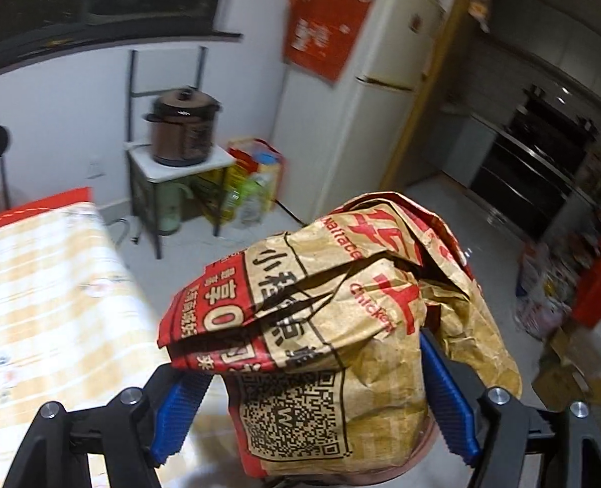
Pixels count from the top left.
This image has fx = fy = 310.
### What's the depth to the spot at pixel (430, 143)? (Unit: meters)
2.244 meters

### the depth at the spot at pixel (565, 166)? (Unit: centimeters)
220.1 centimeters

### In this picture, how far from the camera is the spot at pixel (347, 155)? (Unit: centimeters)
142.4 centimeters

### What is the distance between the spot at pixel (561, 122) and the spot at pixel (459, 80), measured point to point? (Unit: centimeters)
122.6 centimeters

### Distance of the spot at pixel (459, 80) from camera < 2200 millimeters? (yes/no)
no

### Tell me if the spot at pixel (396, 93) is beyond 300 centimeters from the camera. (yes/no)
no

